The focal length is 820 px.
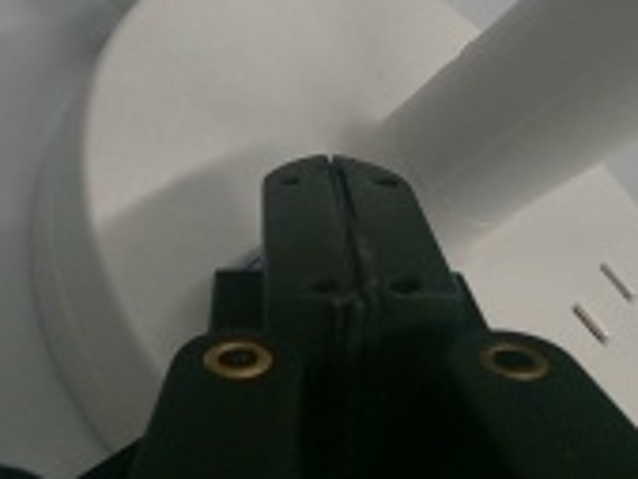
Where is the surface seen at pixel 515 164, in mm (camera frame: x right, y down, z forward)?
(24, -9, 101)

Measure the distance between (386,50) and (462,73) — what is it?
4.0 centimetres

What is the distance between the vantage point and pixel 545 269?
14.0 centimetres

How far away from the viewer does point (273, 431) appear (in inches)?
2.48

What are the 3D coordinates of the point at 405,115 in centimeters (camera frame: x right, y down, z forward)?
(1.0, -1.5, 10.0)

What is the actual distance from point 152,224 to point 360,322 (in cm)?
4.0

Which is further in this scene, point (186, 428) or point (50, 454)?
point (50, 454)

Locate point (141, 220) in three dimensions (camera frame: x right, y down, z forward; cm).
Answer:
(-2.3, -0.3, 10.5)

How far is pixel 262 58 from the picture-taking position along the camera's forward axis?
0.127 m

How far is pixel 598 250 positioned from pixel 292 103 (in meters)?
0.063

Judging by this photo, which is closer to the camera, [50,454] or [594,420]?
[594,420]

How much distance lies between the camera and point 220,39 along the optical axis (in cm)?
12.4

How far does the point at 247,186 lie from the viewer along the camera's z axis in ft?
0.378

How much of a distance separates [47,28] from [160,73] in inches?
1.64

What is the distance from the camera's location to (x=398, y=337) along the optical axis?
0.249ft

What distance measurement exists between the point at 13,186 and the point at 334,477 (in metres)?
0.077

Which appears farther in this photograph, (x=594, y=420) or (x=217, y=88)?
(x=217, y=88)

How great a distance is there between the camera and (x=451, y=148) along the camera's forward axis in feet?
0.306

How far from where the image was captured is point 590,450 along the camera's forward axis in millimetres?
63

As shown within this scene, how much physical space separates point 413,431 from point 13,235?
76 mm

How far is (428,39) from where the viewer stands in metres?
0.149
